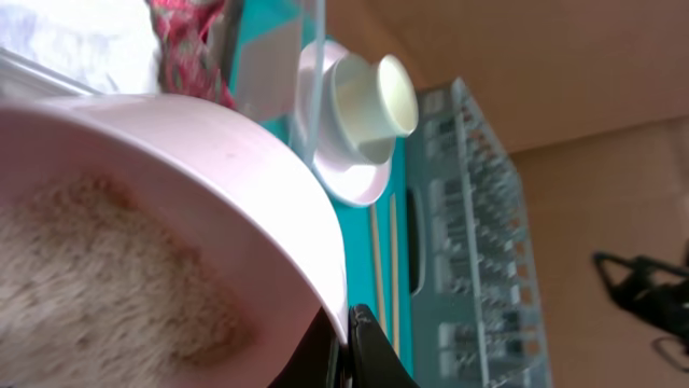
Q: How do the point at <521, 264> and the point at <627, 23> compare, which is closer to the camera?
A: I'd say the point at <627, 23>.
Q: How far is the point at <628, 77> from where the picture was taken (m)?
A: It's 0.736 m away.
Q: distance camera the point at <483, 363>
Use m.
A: It's about 0.396 m away.
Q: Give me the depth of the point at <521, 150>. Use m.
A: About 1.107 m.
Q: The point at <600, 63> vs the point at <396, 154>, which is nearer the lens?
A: Going with the point at <396, 154>.
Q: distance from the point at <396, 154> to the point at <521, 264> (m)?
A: Approximately 0.497 m.
